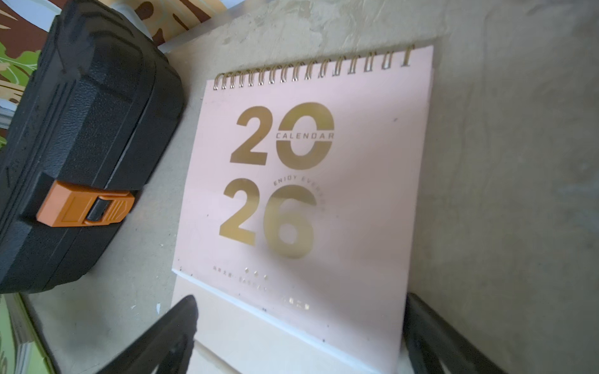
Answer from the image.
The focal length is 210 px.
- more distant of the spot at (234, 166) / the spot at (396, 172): The spot at (234, 166)
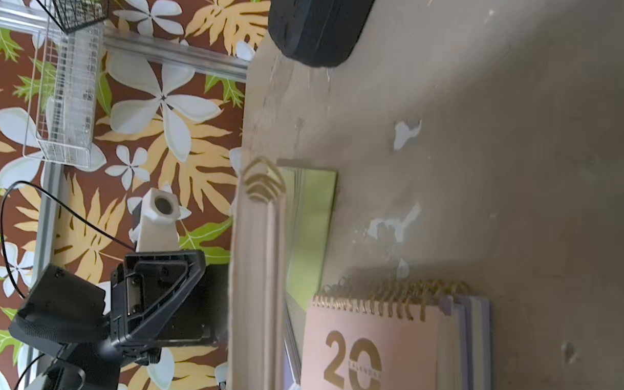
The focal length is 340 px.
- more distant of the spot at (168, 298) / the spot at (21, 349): The spot at (21, 349)
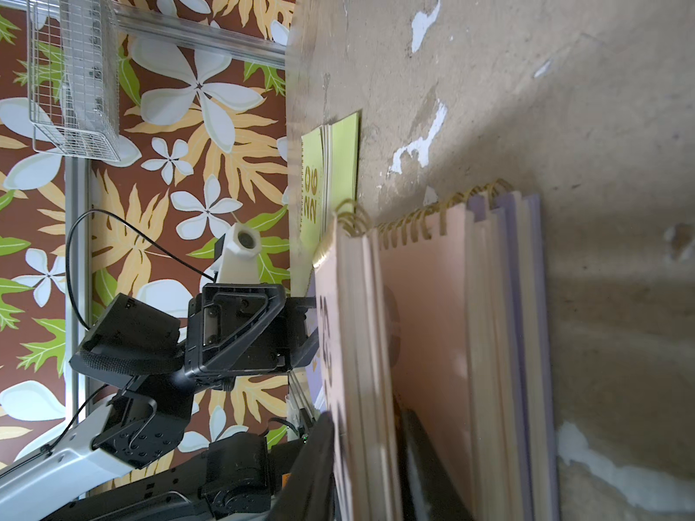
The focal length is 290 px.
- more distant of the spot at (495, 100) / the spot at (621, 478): The spot at (495, 100)
